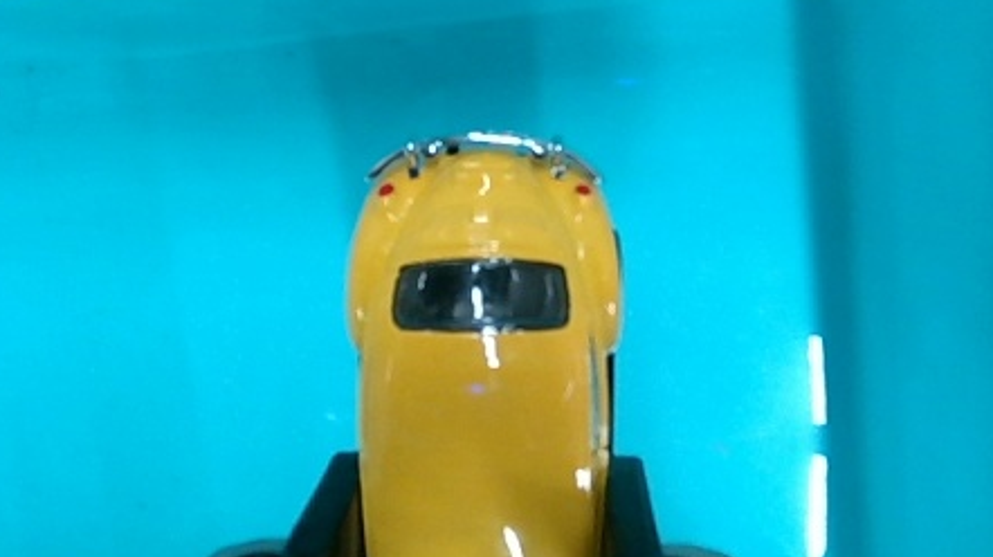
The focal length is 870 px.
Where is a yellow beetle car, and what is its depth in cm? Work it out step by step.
Position in the image: (486, 311)
Edge pixels: (360, 428), (609, 428)
Size in the image = 609 - 360 = 249 px
True size ≈ 4.0 cm
Distance = focal length * true size / size in the image = 870 * 4.0 / 249 = 14.0 cm
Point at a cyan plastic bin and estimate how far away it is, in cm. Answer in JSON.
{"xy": [97, 165], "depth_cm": 25.4}
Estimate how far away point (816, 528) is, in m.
0.26
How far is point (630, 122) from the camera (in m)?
0.24
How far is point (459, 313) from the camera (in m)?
0.14
